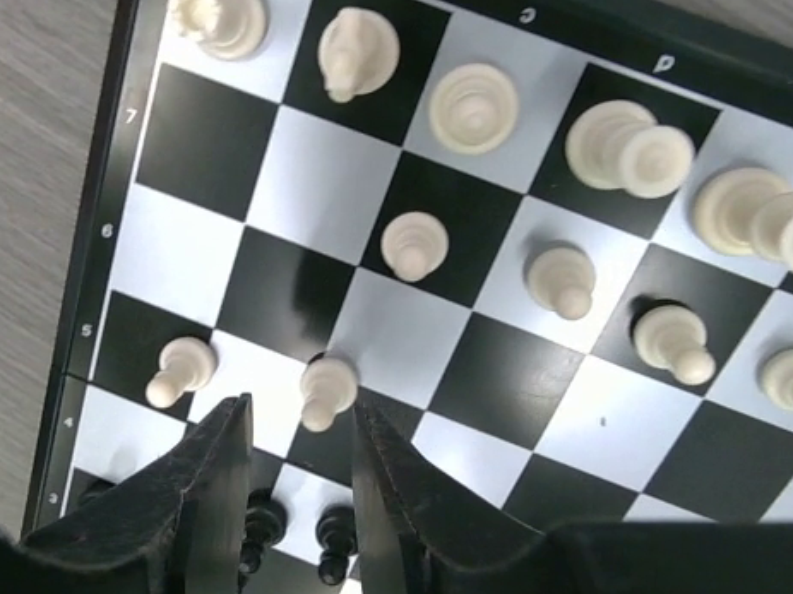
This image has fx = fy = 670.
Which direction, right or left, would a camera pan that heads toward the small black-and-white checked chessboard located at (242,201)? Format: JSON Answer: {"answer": "left"}
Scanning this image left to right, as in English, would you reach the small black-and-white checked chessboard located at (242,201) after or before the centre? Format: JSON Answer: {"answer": "before"}
